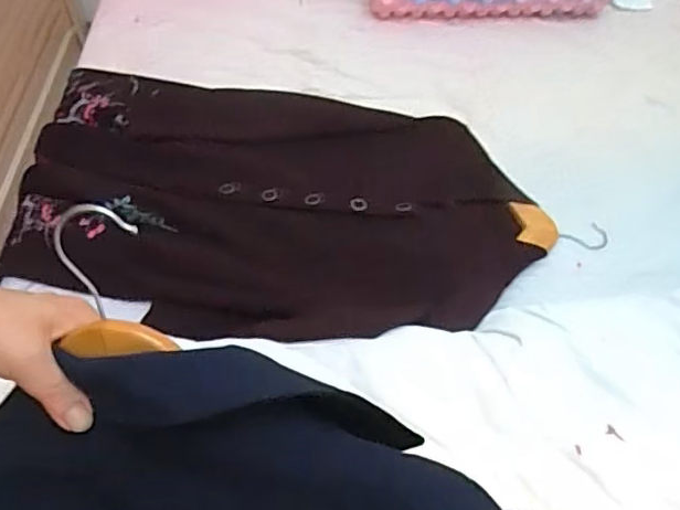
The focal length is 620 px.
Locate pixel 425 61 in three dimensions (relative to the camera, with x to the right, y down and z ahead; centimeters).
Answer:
(15.1, -34.4, 110.8)

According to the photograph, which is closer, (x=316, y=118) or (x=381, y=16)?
(x=316, y=118)

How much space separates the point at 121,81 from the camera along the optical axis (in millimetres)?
1080

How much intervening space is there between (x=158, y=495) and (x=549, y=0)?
3.535 feet

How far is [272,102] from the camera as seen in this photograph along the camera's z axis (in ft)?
3.440

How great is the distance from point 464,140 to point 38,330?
29.71 inches

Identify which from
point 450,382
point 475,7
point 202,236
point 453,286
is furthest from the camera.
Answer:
point 475,7

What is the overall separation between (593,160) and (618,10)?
0.410 metres

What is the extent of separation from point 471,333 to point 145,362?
0.452 metres

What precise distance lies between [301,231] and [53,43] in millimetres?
1015

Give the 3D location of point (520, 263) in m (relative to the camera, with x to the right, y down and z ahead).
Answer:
(0.242, 0.011, 0.843)

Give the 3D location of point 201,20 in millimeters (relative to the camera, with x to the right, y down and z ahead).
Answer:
(-267, -452, 1188)

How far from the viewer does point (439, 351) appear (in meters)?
0.689

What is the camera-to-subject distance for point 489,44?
1.130 meters

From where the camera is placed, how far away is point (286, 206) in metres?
0.924

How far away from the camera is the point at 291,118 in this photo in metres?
1.027

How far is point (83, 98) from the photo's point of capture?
1.037 metres

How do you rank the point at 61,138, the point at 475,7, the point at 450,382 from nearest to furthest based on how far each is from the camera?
the point at 450,382
the point at 61,138
the point at 475,7

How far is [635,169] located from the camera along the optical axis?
0.936 metres

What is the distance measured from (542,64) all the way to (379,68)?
10.95 inches

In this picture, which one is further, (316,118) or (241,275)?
(316,118)

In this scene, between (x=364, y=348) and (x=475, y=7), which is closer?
(x=364, y=348)

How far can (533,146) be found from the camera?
100.7cm
